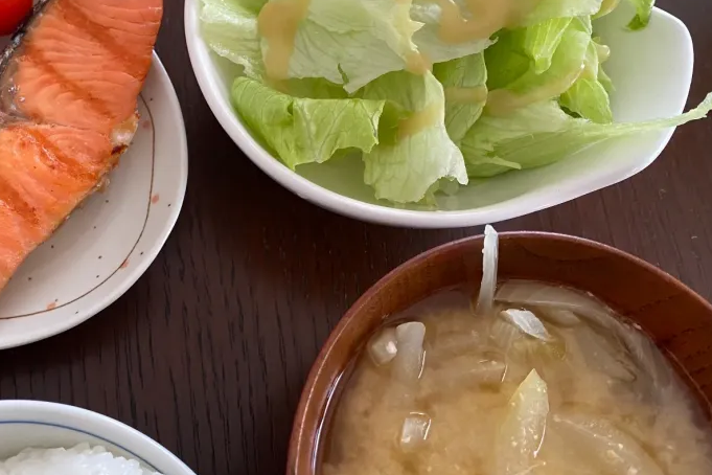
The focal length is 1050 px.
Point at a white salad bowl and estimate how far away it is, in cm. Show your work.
Position in the image: (486, 200)
Edges: (185, 12), (679, 112)
Size in the image = sqrt((679 - 185)^2 + (112 - 12)^2) = 504 px
Physical size ≈ 12.9 cm
Distance = focal length * physical size / size in the image = 1050 * 12.9 / 504 = 26.9 cm
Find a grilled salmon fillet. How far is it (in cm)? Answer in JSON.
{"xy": [0, 180], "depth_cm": 26.9}
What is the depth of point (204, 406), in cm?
25.5
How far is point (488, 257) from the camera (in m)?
0.22
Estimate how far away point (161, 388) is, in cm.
25.7
